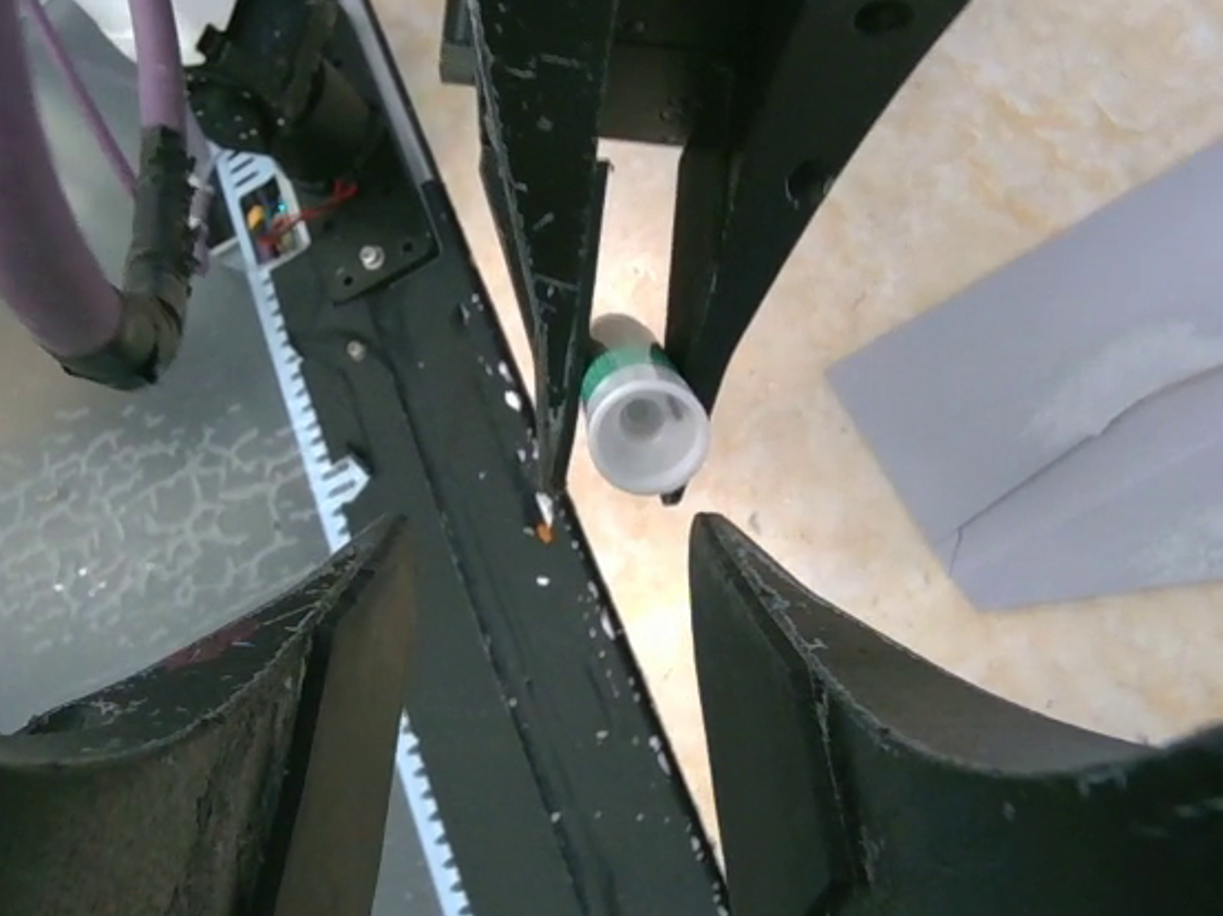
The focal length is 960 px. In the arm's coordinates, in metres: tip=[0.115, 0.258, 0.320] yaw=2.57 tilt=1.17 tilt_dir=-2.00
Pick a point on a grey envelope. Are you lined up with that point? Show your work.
Grey envelope: at (1138, 416)
Spot straight below the gripper: (769, 632)
Error right in the picture ≈ 0.161 m
Error up in the picture ≈ 0.087 m
Picture right, in the arm's axes = (cos(yaw), sin(yaw)) = (cos(2.57), sin(2.57)) = (-0.841, 0.541)
Picture up, in the arm's axes = (-sin(yaw), cos(yaw)) = (-0.541, -0.841)
Move = error right × picture right + error up × picture up = 0.161 × (-0.841, 0.541) + 0.087 × (-0.541, -0.841) = (-0.182, 0.014) m
Goal = tip + move = (0.115, 0.258) + (-0.182, 0.014) = (-0.067, 0.272) m
Distance to move = √((-0.182)² + 0.014²) = 0.183 m
Lined up (within 0.02 m)? 0.183 ≥ 0.02, so no
